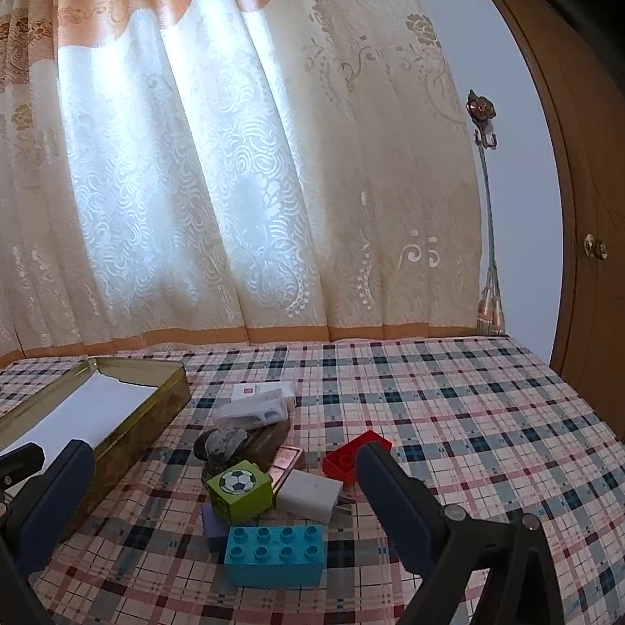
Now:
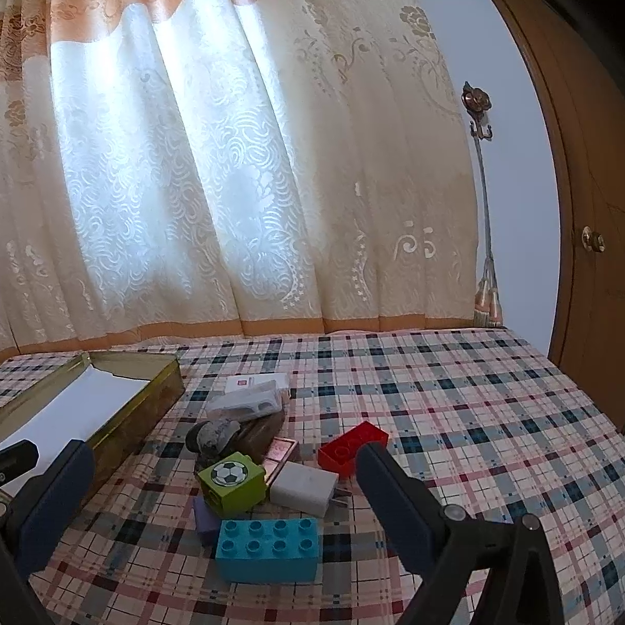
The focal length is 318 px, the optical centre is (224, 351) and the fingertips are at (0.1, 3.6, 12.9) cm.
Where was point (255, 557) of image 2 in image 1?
[262, 563]
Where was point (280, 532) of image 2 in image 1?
[286, 538]
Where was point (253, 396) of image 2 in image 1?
[259, 405]
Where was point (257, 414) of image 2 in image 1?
[263, 422]
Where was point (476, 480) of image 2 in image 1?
[477, 488]
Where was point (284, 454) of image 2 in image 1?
[290, 462]
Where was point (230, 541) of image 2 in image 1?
[238, 547]
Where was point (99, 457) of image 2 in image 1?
[107, 463]
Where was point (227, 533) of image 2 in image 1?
[235, 539]
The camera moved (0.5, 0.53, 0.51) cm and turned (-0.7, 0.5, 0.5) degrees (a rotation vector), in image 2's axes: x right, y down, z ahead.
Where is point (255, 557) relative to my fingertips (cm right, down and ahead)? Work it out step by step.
In image 1: (262, 563)
Lens distortion: too large to triangulate
Depth ≈ 16.2 cm
Right of the camera ≈ 1.9 cm
Down from the camera ≈ 12.4 cm
Offset = (right, down, depth) - fingertips = (1.9, 12.4, 16.2) - (0.1, 3.6, 12.9) = (1.8, 8.8, 3.3) cm
If I closed now, would that point be between the fingertips? no
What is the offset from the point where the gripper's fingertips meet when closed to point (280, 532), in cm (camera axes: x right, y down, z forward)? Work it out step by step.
In image 1: (286, 538)
Lens distortion: too large to triangulate
Depth ≈ 17.5 cm
Right of the camera ≈ 3.5 cm
Down from the camera ≈ 11.4 cm
Offset = (right, down, depth) - fingertips = (3.5, 11.4, 17.5) - (0.1, 3.6, 12.9) = (3.4, 7.8, 4.6) cm
If I closed now, would that point be between the fingertips? no
